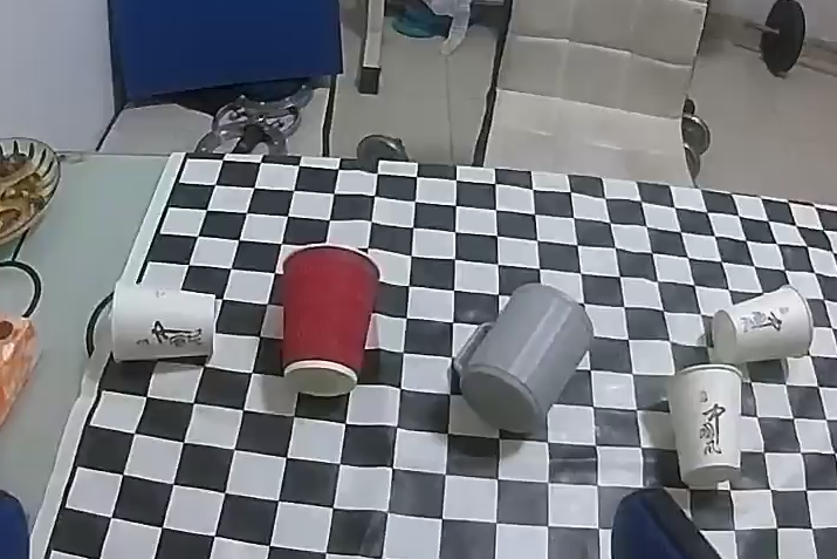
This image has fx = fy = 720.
Question: Using column numbers that increase to the right, is the column of the red cup near (327, 317) the bigger number compared with the grey cup near (520, 355)? Format: JSON
Answer: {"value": "no"}

Question: If I'm facing the camera, should I look to my left or right of the red cup near (327, 317) to find the grey cup near (520, 355)? Format: JSON
Answer: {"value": "left"}

